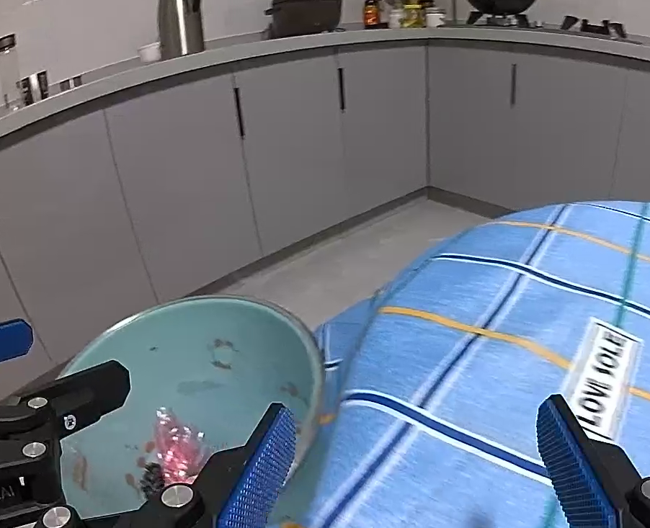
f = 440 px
So which is further, the L-shaped counter seen at (490, 37) or the bowl seen at (202, 340)?

L-shaped counter

Tell me which of the spot at (358, 438) and the spot at (340, 135) is more distant from the lens.

spot at (340, 135)

Can you tell me whether the spot at (548, 305) or the spot at (339, 134) is closer to the camera?

spot at (548, 305)

From where this photo was taken, how far away is the spot at (475, 45)? Give it in centimeters. No need to be exact. Leave out the unit.

143

So how far away from us is the spot at (482, 118) in this picture? Give it in centimeters. No need to be exact. Leave out the unit.

154

How far apart, point to point, are the spot at (326, 68) and the bowl seen at (202, 340)? Give it in centimeters. No need to be exact. Leave out the unit.

124

camera to the spot at (326, 68) distance pls
Give it in centimeters. No need to be exact. Leave out the unit.

138

